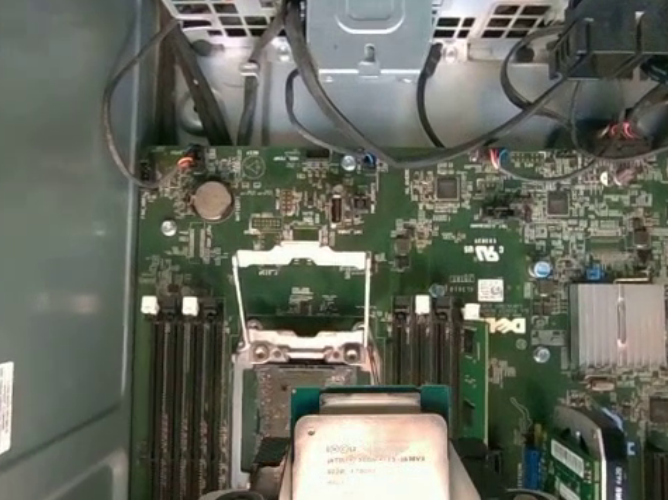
[request] Now determine: the spot at pixel column 123, row 198 or the spot at pixel column 34, row 42, which is farther from the camera?
[reply] The spot at pixel column 123, row 198.
[request] Let me know the depth of the cpu cover located at column 303, row 257.
[reply] Approx. 11.2 inches.
[request] The cpu cover located at column 303, row 257 to the finned heatsink located at column 619, row 325, how far?
[reply] Approx. 6.4 inches.
[request] Estimate the camera's range to the spot at pixel column 193, row 399.
[reply] Approx. 11.3 inches.
[request] Less than 7 inches from the camera: is that where the finned heatsink located at column 619, row 325 is? Yes or no?
[reply] No.
[request] Distance, the spot at pixel column 123, row 198 to the spot at pixel column 356, row 273?
[reply] Approx. 4.9 inches.
